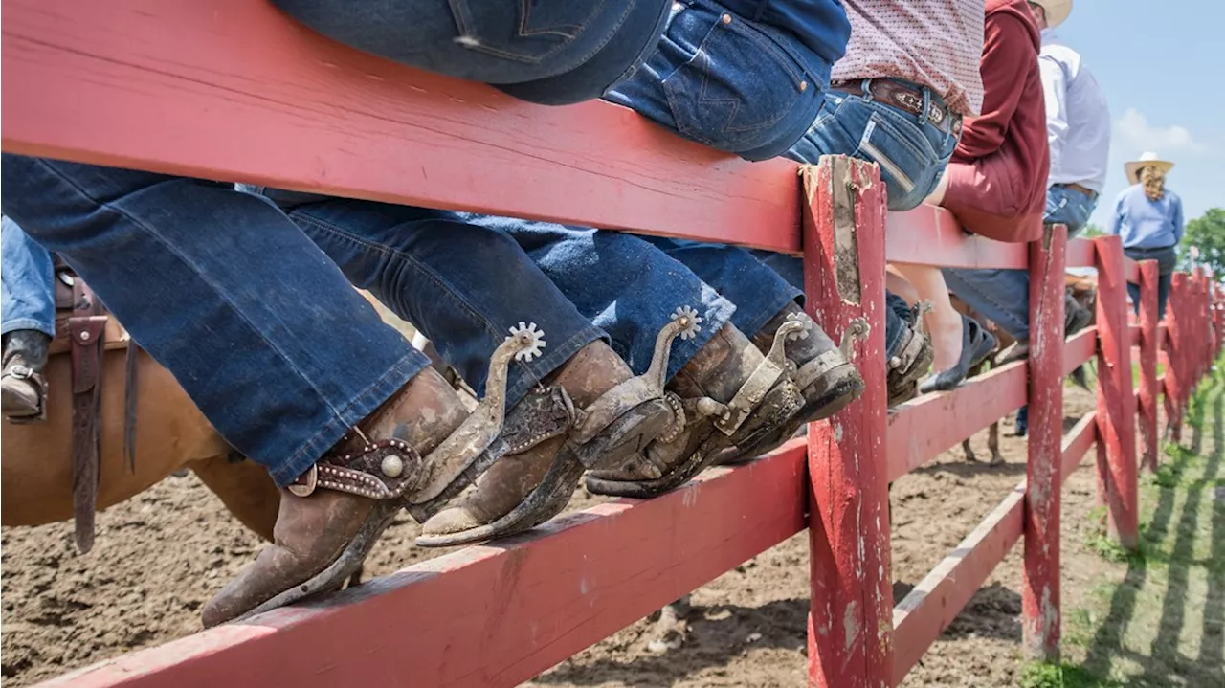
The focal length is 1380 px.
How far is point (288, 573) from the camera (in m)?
1.373
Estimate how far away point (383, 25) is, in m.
1.249
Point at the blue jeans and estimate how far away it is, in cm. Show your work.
Pixel: (445, 280)
Edges: (268, 188), (577, 350)
Apparent span = √((577 - 268)² + (350 - 188)²) = 349 px
Actual span ≈ 41.7 cm
Distance = focal length · actual span / apparent span = 1380 · 41.7 / 349 = 164.9 cm
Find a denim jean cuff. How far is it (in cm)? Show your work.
Pixel: (346, 419)
Edges: (275, 480), (423, 354)
Apparent span = √((423 - 275)² + (480 - 354)²) = 194 px
Actual span ≈ 19.2 cm
Distance = focal length · actual span / apparent span = 1380 · 19.2 / 194 = 136.6 cm
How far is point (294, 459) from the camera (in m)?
1.357
